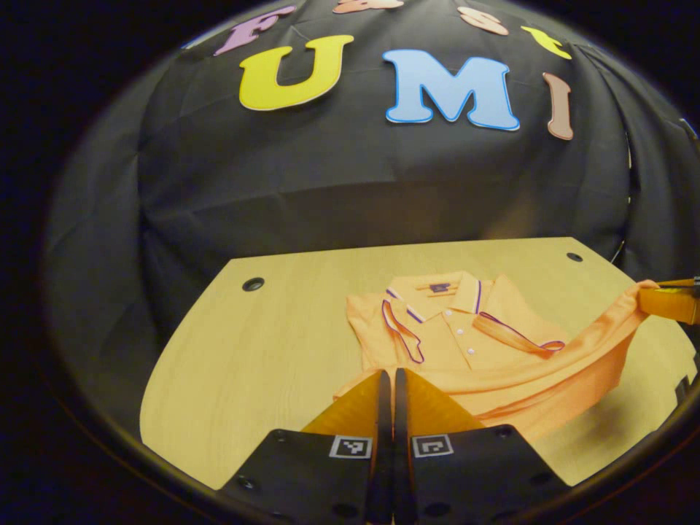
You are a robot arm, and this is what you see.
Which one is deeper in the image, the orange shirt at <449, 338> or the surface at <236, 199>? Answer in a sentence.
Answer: The farther one is the surface at <236, 199>.
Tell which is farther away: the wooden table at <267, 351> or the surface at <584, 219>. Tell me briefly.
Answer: The surface at <584, 219>, I'd say.
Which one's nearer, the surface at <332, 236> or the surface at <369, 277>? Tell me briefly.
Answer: Going with the surface at <369, 277>.
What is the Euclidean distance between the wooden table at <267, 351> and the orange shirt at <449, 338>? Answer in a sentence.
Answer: That's roughly 284 mm.
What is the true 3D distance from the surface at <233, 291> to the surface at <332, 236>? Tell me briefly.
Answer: Just about 308 mm.
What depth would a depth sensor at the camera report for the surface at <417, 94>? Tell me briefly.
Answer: About 429 mm.
